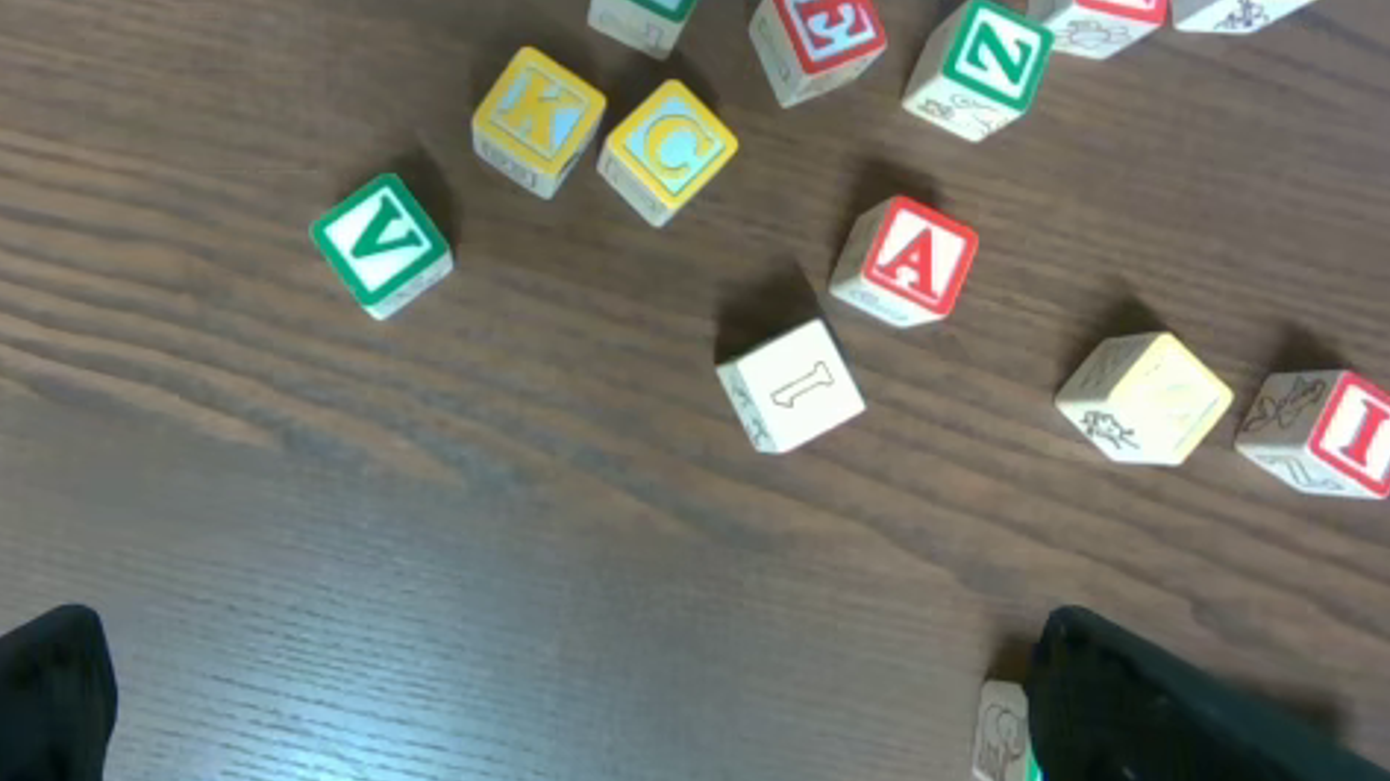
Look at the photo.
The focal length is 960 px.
From the camera's view, would pushing the yellow cube @ [668, 148] on its left side make it slide toward the wooden cube @ [1147, 400]?
Options: yes | no

yes

Which has less clearance from the photo's top edge, the wooden cube @ [1147, 400] or the yellow cube @ [668, 148]?
Options: the wooden cube | the yellow cube

the yellow cube

If the photo were rotated 180 degrees, which side of the yellow cube @ [668, 148] would the wooden cube @ [1147, 400] be on, left or right?
Options: right | left

left

